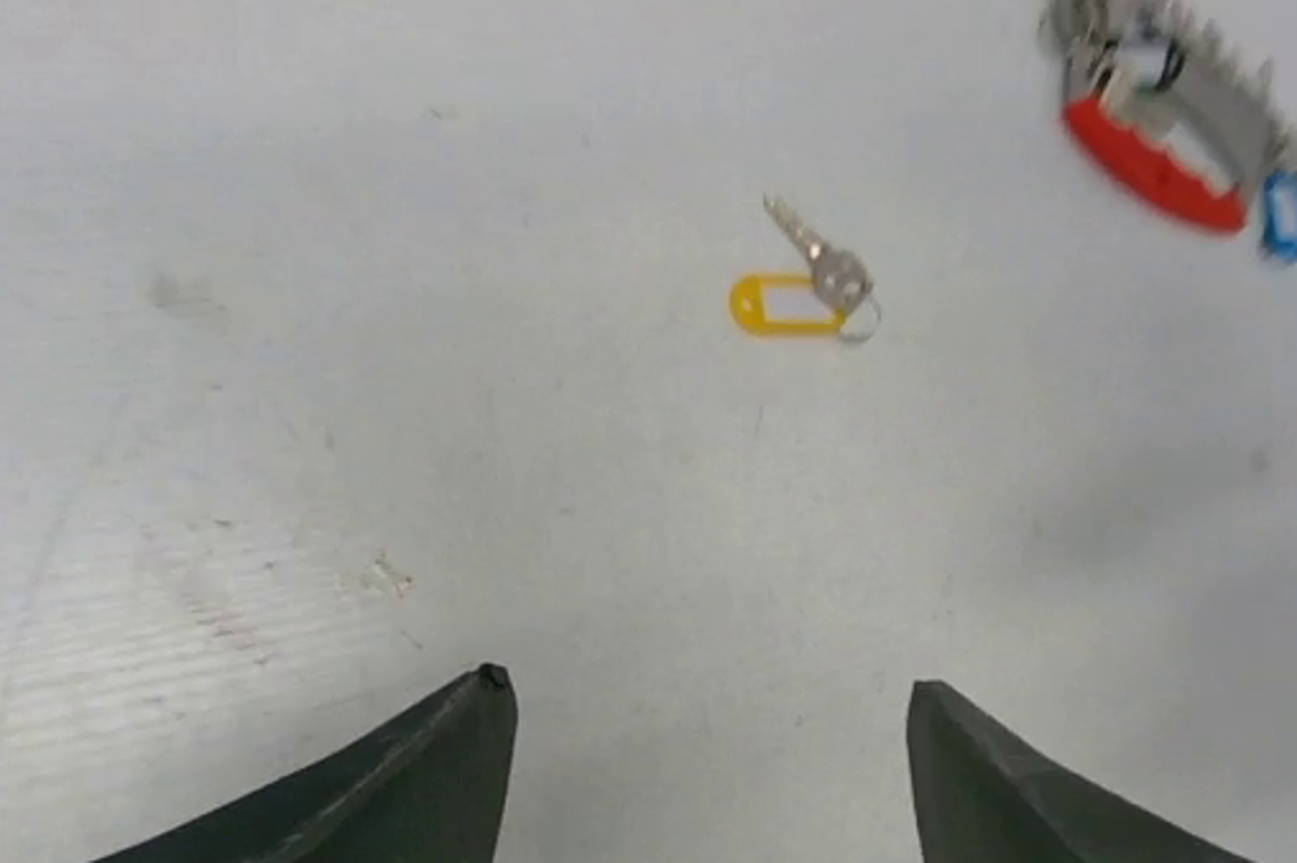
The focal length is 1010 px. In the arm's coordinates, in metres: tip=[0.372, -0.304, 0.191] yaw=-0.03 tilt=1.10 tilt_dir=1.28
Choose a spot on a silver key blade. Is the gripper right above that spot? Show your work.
Silver key blade: at (797, 231)
Going straight down, the gripper lands at: (468, 716)
Error right in the image ≈ 0.112 m
Error up in the image ≈ 0.183 m
Image right, in the arm's axes = (cos(yaw), sin(yaw)) = (cos(-0.03), sin(-0.03)) = (1.000, -0.030)
Image up, in the arm's axes = (-sin(yaw), cos(yaw)) = (0.030, 1.000)
Move = error right · image right + error up · image up = 0.112 · (1.000, -0.030) + 0.183 · (0.030, 1.000) = (0.117, 0.180) m
Target = tip + move = (0.372, -0.304) + (0.117, 0.180) = (0.489, -0.124) m
Length of the move = √(0.117² + 0.180²) = 0.215 m
Lined up (within 0.02 m)? 0.215 ≥ 0.02, so no
